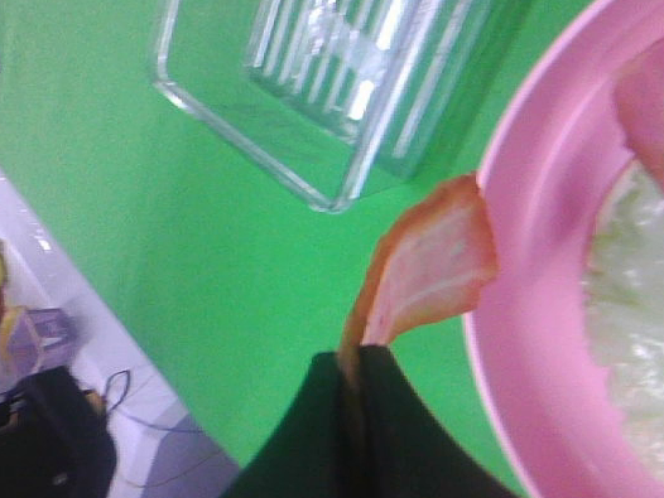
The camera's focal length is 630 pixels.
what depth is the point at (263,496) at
73 mm
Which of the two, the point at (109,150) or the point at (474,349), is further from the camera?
the point at (109,150)
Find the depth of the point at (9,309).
1127 mm
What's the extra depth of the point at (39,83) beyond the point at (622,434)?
291 mm
